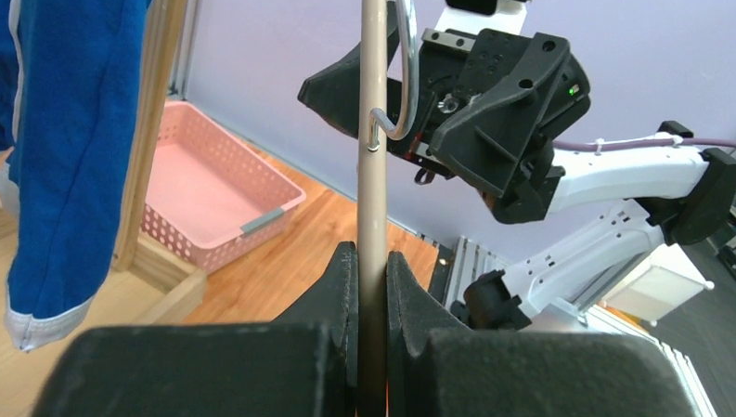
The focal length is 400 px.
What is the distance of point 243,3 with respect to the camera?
0.80m

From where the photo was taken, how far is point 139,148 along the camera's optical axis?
1.289 feet

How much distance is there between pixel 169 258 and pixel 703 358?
2827mm

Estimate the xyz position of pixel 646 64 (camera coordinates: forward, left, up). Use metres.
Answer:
(0.637, -0.458, 0.236)

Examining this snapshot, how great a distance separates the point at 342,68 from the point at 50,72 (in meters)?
0.15

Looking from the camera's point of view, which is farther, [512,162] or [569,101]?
[569,101]

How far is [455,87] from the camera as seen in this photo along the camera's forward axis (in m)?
0.27

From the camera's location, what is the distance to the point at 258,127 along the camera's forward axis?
0.93m

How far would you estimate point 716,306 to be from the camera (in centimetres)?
283.0

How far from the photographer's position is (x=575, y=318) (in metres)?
0.82

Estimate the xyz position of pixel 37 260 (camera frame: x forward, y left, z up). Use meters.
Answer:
(0.142, 0.116, -0.018)

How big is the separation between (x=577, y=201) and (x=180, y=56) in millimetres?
845

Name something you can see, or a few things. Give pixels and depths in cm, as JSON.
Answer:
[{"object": "bar", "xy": [374, 166], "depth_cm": 13.6}]

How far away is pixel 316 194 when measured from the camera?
79.1 cm

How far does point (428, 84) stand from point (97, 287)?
23.1cm

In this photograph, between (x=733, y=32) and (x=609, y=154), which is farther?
(x=733, y=32)

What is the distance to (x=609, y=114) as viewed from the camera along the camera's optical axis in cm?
68.7

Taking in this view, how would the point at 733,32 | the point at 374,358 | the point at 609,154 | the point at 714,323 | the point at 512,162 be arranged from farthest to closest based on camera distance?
the point at 714,323 → the point at 733,32 → the point at 609,154 → the point at 512,162 → the point at 374,358
